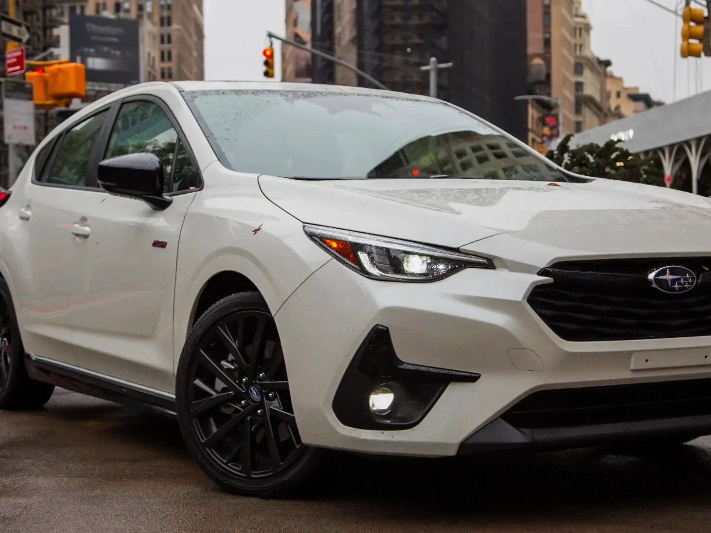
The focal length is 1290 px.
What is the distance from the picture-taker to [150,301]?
5.08m

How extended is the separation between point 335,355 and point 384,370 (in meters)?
0.17

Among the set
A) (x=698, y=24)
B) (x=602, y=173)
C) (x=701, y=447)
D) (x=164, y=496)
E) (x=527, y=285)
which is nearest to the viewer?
(x=527, y=285)

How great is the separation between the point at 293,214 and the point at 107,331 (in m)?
1.52

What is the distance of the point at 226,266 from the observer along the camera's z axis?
453 centimetres

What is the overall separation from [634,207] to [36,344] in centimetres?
324

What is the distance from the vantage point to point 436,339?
382 cm

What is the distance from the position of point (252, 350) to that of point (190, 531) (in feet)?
2.16

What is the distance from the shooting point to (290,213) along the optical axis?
432 cm

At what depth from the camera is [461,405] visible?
386 cm

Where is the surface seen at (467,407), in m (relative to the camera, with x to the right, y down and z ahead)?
(0.33, 0.42, 3.85)

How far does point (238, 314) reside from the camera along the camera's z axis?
443cm

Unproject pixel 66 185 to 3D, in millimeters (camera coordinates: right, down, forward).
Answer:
(-1405, -395, 6328)

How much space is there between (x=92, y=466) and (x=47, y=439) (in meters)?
0.84

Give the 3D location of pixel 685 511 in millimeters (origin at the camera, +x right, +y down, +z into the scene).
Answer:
(1076, 799, 4201)

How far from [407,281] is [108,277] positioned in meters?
1.97

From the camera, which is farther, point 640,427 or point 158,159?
point 158,159

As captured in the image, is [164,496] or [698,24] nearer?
[164,496]

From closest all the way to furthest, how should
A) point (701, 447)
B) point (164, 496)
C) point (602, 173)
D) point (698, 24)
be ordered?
point (164, 496)
point (701, 447)
point (602, 173)
point (698, 24)

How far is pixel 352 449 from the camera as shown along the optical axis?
13.0 feet

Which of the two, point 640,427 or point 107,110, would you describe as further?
point 107,110

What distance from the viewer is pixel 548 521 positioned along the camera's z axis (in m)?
4.07

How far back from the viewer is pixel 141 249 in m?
5.19
